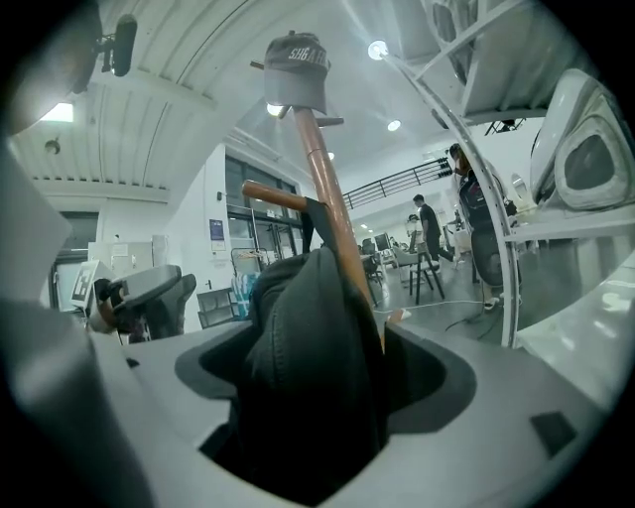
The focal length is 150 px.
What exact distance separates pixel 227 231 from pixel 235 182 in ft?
5.849

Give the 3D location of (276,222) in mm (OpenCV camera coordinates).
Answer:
(-1270, -914, 4648)

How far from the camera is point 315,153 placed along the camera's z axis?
0.183 m

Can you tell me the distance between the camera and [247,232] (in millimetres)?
3736

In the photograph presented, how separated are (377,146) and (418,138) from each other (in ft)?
5.219

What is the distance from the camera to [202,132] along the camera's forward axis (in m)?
1.089

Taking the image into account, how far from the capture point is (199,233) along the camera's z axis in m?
2.336

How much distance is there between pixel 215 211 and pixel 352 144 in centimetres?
479.7

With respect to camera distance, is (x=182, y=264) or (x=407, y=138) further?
(x=407, y=138)

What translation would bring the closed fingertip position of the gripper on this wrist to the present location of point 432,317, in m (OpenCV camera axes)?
(1.127, 0.592, 1.055)

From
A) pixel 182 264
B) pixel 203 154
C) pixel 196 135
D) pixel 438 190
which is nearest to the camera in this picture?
pixel 196 135

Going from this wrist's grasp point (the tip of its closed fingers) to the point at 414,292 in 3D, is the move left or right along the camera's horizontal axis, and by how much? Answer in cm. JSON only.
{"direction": "right", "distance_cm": 146.5}

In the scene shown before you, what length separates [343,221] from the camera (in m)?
0.173

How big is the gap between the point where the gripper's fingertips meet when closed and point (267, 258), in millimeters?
3842

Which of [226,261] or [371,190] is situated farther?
[371,190]

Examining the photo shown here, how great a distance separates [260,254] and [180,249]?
1.808 metres

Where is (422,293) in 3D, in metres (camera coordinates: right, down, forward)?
(1.518, 0.600, 1.839)

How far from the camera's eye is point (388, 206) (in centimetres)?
497.2

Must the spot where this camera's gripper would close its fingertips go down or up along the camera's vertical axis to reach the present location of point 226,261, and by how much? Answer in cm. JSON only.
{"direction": "down", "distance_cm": 14.9}

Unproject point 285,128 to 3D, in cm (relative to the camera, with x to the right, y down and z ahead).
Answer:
(-87.4, -349.1, 350.4)

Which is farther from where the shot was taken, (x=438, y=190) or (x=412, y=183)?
(x=412, y=183)

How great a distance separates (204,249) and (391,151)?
647.8 centimetres

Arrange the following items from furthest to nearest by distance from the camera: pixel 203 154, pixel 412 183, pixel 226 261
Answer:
pixel 412 183
pixel 226 261
pixel 203 154

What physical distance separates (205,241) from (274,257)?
6.619 feet

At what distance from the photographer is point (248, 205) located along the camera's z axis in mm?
3859

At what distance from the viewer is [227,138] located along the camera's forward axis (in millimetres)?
3100

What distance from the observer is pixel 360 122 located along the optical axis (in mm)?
3689
